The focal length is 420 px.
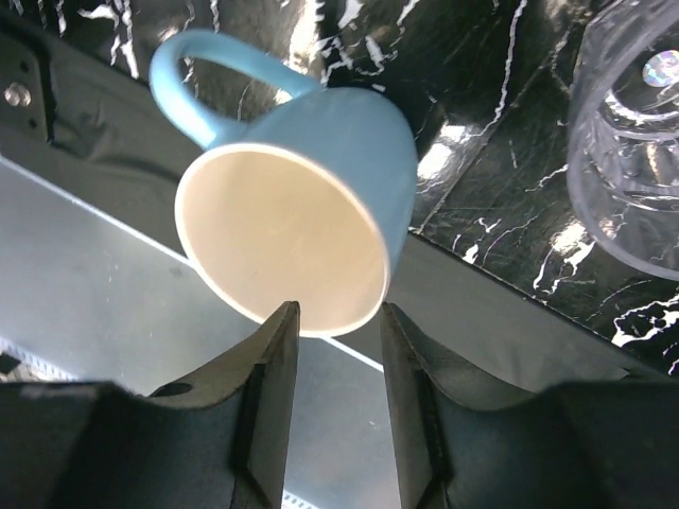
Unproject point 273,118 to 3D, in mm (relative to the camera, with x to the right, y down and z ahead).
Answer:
(-24, -48, 141)

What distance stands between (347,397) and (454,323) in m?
0.140

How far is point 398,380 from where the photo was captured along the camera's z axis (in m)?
0.102

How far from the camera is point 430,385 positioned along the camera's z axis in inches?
3.02

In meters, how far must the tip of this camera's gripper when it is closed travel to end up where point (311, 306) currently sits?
0.020

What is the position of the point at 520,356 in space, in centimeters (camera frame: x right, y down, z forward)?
(11.9, 6.6, 27.8)

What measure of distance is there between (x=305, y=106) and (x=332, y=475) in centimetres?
44.5

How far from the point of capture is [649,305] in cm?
22.9

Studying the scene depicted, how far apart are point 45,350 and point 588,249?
60.7 cm

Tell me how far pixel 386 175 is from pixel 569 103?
0.102m

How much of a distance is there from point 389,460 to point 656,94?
373mm

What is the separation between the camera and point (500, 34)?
0.176 m

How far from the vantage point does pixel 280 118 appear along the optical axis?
0.462ft

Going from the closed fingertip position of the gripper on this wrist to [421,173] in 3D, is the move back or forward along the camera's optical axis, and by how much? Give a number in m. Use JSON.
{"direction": "forward", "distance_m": 0.075}

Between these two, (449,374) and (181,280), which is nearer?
(449,374)

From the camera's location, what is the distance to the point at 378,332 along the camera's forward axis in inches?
12.05

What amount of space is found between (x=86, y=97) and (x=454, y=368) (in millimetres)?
284

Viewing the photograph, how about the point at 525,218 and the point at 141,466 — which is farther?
the point at 525,218

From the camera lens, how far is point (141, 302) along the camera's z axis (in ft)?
1.256

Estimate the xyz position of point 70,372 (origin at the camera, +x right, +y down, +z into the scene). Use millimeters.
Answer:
(-359, 149, 540)

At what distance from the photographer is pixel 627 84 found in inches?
6.78

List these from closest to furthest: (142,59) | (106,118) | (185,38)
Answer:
(185,38)
(142,59)
(106,118)

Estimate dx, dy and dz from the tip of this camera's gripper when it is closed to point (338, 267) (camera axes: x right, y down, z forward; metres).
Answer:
(0.000, -0.016, 0.012)

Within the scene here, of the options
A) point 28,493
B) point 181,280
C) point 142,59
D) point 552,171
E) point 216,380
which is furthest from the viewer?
point 181,280

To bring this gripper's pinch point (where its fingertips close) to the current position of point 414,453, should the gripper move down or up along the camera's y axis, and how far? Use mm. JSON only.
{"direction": "down", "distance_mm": 19}

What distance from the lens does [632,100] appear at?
17.5cm

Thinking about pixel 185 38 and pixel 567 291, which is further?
pixel 567 291
